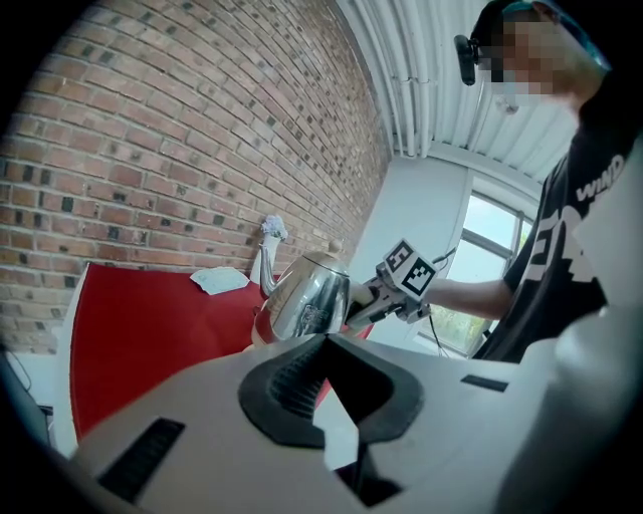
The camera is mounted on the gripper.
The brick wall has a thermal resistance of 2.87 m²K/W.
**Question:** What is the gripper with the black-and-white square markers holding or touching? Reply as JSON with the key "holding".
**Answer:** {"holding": "kettle"}

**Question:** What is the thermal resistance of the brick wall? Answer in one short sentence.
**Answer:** The brick wall's thermal resistance is 2.87 m²K/W.

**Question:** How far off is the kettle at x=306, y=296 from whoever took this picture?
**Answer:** It's about 21.7 cm away.

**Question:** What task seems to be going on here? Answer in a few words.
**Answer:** Handling a kettle with a gripper

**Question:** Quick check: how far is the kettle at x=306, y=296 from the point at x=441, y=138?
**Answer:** Roughly 259.5 cm.

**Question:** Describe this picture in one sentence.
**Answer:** A person in a black shirt works a gripper with square markers at a shiny metal kettle, beside a red surface and a brick wall.

